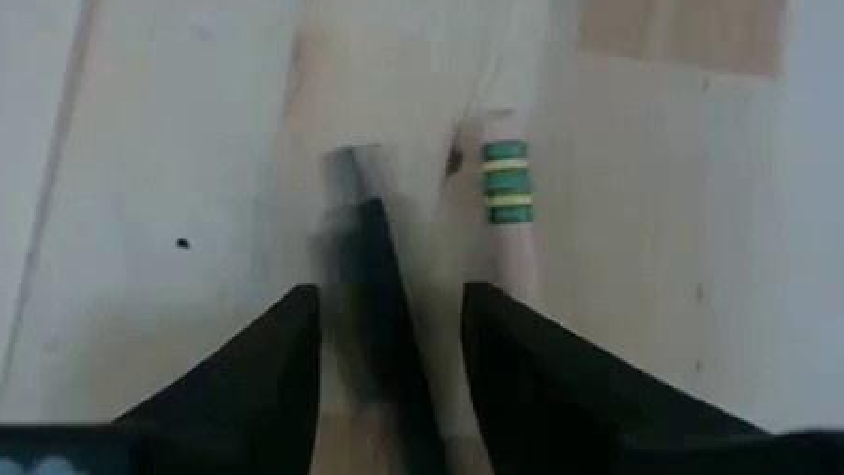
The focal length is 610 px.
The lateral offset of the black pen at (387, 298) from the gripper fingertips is 2 mm to the left.
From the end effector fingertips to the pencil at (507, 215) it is 26 mm.
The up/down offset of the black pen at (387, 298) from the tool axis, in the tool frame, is 2 mm up.
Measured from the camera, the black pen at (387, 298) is 111 mm away.
